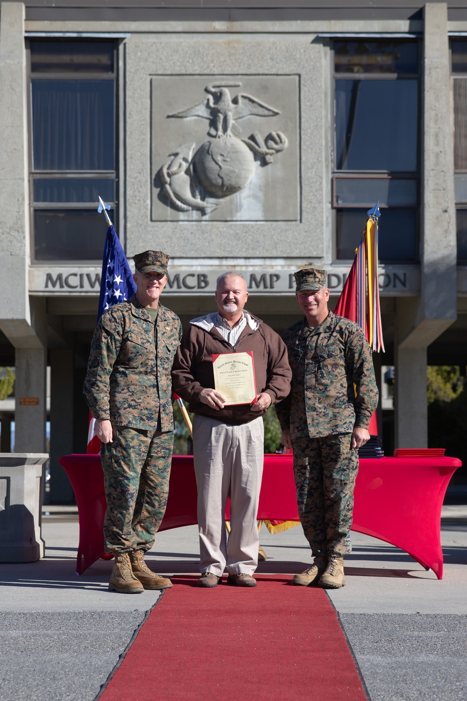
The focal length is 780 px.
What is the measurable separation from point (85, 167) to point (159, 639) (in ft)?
37.7

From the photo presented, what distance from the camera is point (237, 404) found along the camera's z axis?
17.1 ft

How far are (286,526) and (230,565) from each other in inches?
81.9

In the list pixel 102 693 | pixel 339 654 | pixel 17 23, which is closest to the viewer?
pixel 102 693

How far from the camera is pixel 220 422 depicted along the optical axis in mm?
5293

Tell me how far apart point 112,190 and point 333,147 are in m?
3.99

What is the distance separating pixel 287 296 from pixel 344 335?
29.6 feet

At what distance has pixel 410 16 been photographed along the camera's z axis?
13.8 meters

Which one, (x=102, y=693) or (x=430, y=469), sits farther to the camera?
(x=430, y=469)

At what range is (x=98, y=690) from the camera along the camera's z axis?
2.96m

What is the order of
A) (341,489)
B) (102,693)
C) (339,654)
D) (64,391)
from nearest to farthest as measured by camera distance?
(102,693), (339,654), (341,489), (64,391)

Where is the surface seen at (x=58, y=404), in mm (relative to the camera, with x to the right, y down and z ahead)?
(-4264, 1304, 19047)

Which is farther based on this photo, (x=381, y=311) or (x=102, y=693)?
(x=381, y=311)

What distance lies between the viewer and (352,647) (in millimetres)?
3607

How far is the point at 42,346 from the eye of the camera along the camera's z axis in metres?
14.9

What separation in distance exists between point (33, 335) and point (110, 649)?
442 inches

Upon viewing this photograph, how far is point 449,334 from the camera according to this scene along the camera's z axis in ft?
59.6

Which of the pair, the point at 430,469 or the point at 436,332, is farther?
the point at 436,332

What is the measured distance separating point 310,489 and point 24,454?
2699 mm

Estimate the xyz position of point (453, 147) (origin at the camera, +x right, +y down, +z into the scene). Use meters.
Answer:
(3.94, -3.63, 13.99)

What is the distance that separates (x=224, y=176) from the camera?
44.3ft

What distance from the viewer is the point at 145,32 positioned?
13.6m

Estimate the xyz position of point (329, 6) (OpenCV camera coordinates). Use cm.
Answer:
(167, -602, 1368)
